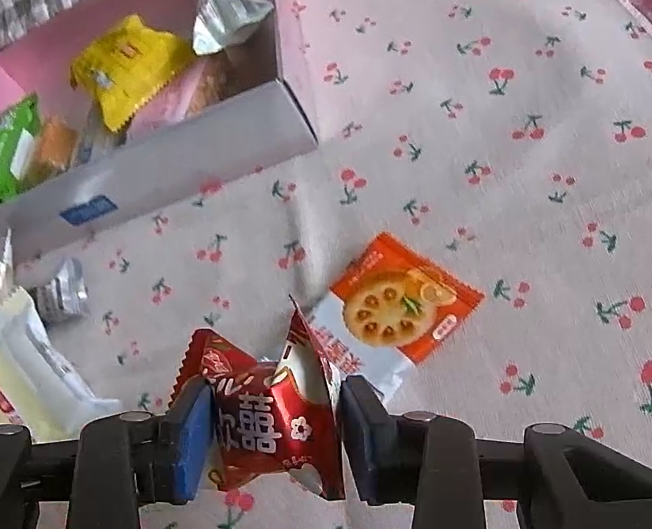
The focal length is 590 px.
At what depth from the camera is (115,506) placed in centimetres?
6.5

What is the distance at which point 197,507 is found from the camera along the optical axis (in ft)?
0.67

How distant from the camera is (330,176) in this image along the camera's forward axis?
0.26 meters

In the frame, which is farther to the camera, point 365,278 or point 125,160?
point 125,160

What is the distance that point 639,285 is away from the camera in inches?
7.35

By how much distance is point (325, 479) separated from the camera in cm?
11.5

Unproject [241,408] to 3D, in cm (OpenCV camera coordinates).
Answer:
(-1.7, 3.0, 11.9)

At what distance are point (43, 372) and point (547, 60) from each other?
0.27 metres

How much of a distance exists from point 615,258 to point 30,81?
0.44 meters

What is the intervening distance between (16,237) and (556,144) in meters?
0.28

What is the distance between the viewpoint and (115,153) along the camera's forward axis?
260 millimetres

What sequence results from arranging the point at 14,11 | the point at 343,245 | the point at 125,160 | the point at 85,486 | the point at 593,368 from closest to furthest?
the point at 85,486
the point at 593,368
the point at 343,245
the point at 125,160
the point at 14,11

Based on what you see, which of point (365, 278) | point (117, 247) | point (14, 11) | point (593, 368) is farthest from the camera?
point (14, 11)

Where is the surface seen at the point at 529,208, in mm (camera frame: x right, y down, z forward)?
(79, -21, 217)

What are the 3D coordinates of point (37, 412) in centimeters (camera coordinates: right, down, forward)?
(-12.5, 6.6, 23.1)

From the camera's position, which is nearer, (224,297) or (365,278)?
(365,278)

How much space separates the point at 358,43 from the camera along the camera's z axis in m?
0.31

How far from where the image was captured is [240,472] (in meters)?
0.12

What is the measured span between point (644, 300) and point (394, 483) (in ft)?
0.45

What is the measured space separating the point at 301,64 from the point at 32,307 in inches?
7.08

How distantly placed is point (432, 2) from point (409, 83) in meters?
0.06

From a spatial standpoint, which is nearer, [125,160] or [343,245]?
[343,245]

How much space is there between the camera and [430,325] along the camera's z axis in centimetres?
20.2
